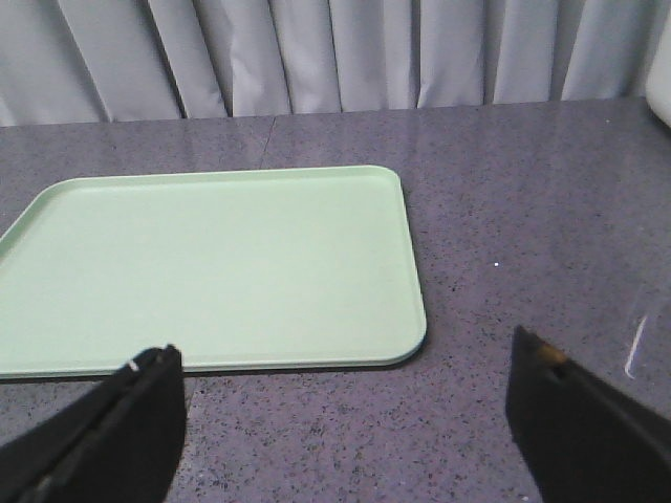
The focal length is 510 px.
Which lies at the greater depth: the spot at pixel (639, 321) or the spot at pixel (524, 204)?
The spot at pixel (524, 204)
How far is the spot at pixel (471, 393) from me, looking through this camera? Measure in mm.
331 millimeters
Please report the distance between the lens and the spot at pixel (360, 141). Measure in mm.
631 millimeters
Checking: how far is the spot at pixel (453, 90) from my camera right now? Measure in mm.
685 millimeters
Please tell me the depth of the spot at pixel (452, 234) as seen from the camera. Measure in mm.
468 millimeters
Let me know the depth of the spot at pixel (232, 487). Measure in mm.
292 millimeters
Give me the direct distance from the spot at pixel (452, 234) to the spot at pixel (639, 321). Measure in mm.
159 millimeters
